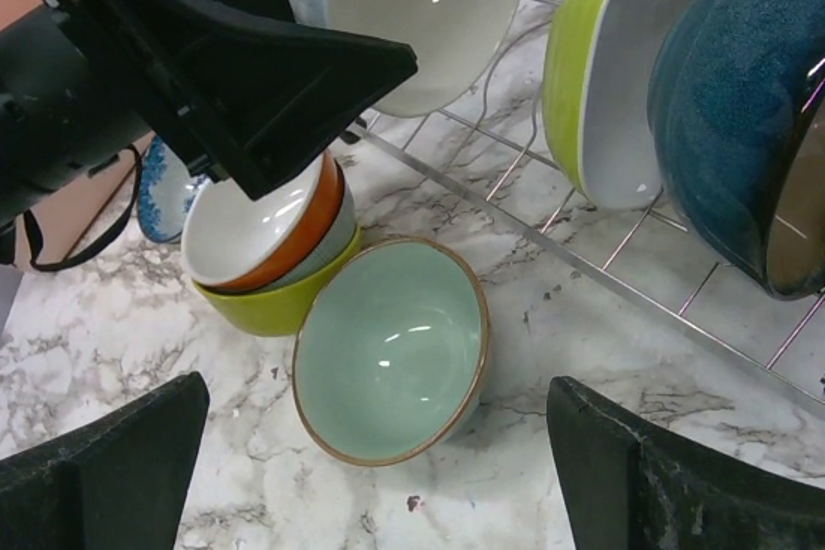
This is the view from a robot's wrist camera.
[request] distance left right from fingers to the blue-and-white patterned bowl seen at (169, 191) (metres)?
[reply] Left by 0.180 m.
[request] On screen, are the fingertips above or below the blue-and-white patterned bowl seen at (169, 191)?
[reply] Below.
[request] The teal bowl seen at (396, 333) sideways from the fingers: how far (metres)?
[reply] Right by 0.007 m.
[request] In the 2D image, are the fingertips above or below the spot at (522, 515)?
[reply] Above.
